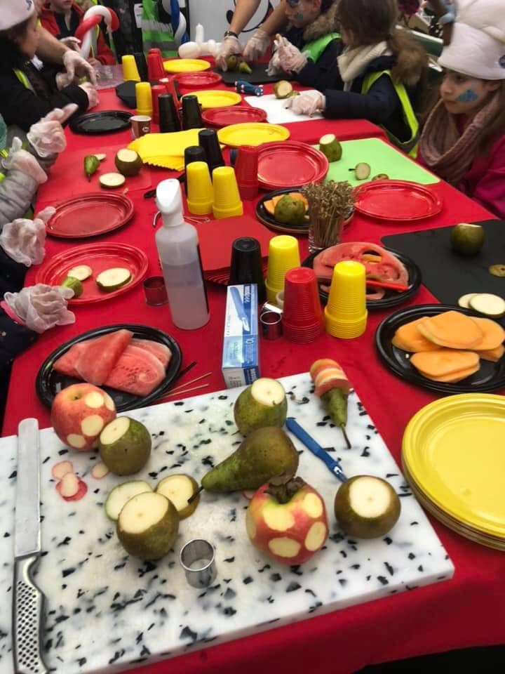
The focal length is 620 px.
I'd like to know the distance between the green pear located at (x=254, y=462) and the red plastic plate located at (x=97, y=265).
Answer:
Just about 0.677 m.
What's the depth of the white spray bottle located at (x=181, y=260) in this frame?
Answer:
The camera is 0.985 m from the white spray bottle located at (x=181, y=260).
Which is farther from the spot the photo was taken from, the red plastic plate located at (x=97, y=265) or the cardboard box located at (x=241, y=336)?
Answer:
The red plastic plate is further.
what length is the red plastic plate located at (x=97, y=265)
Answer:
Best guess, 0.226 m.
